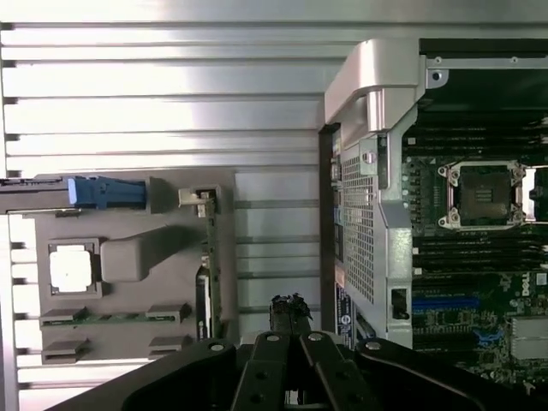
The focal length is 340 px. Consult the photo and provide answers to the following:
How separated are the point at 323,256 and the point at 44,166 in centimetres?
32.3

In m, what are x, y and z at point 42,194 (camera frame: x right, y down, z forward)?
(-0.150, -0.010, 0.217)

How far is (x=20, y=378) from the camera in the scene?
1.236 feet

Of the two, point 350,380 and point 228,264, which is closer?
point 350,380

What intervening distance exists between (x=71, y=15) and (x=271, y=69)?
0.741ft

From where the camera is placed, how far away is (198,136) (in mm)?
372

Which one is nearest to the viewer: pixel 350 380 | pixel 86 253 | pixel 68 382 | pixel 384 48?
pixel 350 380

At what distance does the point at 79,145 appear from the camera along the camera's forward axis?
14.52 inches

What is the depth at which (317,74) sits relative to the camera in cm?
37.2

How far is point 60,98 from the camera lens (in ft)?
1.204

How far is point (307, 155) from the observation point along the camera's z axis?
377 millimetres

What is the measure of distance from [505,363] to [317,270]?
23.5cm

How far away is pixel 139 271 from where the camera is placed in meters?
0.232

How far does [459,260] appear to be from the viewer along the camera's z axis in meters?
0.366

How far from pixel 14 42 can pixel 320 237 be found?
39.6 cm

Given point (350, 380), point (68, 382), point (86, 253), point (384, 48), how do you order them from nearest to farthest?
point (350, 380), point (384, 48), point (86, 253), point (68, 382)

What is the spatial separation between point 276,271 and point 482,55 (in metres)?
0.272

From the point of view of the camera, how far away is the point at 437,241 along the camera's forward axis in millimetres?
364

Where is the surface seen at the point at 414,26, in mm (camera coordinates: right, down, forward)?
(157, -203, 370)

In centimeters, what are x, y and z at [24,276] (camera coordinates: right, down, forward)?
(-27.7, 7.5, 37.1)

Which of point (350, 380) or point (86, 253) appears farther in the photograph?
point (86, 253)

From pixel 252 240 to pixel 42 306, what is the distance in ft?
0.797
